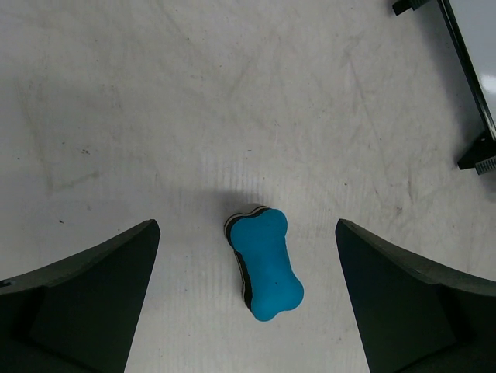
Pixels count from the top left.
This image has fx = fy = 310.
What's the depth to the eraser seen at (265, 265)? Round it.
~20 cm.

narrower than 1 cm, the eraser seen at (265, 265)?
No.

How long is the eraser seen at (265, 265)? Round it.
~7 cm.

